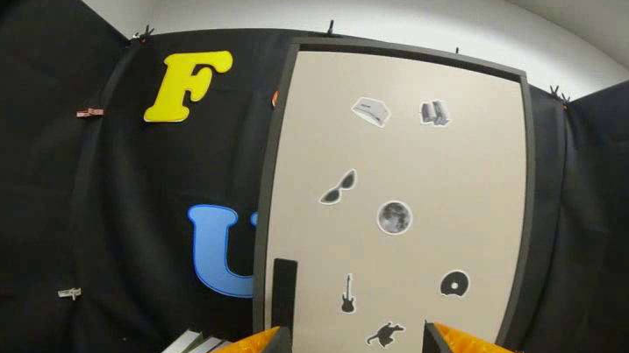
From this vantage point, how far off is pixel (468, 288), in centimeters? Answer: 31.2 centimeters.
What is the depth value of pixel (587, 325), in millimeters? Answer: 516 millimeters.
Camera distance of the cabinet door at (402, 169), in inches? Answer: 13.9 inches.
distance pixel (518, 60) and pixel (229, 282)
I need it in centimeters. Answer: 169.9 centimeters.
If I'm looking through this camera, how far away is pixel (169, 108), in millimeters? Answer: 897 millimeters.
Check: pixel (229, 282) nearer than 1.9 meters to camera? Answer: Yes.
